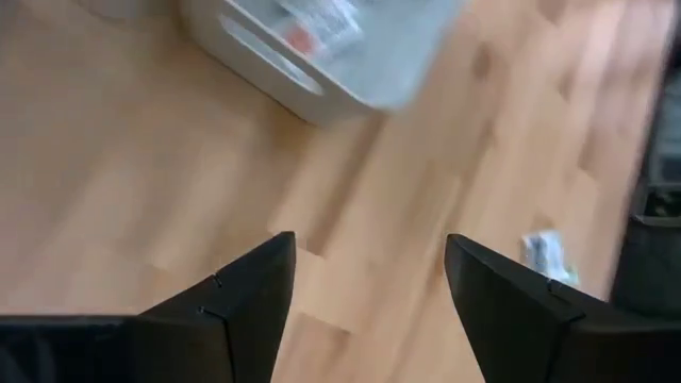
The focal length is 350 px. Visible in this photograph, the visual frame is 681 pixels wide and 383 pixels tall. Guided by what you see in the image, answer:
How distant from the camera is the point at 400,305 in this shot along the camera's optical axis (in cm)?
26.9

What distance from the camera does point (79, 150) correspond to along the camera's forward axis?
0.630 feet

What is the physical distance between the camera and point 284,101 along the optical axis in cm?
23.0

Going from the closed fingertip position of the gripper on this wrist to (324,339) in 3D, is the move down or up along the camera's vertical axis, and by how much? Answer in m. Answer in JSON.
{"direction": "down", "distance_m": 0.084}

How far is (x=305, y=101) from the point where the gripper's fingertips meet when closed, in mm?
131

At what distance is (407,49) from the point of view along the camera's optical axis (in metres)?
0.227

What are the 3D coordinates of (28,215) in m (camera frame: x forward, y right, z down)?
(0.182, -0.168, 0.011)

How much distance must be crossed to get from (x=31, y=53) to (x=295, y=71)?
0.143 m

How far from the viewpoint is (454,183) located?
29.7 centimetres

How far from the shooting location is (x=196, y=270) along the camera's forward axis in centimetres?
21.3

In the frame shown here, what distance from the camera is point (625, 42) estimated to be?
16.07 inches

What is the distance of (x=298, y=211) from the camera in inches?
9.50

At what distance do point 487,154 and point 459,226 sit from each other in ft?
0.240

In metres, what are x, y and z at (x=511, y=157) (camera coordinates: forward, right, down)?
(0.325, 0.160, -0.034)

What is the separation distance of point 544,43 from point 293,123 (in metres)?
0.287

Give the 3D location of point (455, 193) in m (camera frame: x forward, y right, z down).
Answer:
(0.297, 0.097, -0.001)

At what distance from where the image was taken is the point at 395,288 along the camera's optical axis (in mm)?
268

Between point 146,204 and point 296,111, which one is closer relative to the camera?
point 146,204

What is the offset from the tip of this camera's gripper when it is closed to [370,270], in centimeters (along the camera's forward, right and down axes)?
(15.1, 1.1, 3.9)

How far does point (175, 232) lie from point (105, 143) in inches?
2.53

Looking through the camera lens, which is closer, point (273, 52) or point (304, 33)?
point (273, 52)

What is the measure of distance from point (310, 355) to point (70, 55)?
23.6 centimetres

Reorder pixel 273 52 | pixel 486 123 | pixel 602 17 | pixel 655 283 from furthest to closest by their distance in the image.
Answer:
pixel 602 17, pixel 655 283, pixel 486 123, pixel 273 52

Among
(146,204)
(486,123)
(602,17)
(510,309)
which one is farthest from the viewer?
(602,17)

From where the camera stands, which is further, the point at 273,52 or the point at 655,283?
the point at 655,283

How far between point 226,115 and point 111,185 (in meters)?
0.079

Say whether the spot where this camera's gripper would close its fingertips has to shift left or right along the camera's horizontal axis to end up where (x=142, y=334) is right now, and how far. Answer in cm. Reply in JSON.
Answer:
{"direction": "left", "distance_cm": 3.1}
